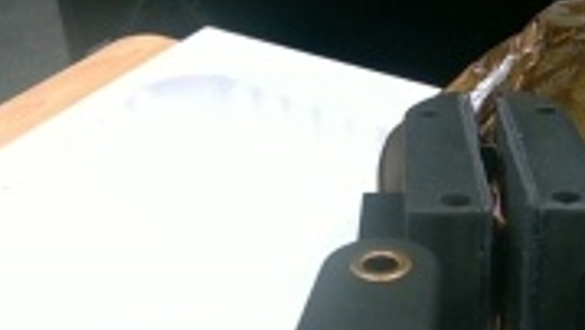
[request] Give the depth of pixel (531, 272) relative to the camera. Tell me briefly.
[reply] I'd say 8.0 cm.
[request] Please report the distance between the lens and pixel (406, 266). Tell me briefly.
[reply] Close to 7.5 cm.
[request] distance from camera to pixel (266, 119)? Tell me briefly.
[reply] Depth: 28.4 cm.
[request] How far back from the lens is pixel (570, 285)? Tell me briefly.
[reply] I'd say 7.9 cm.
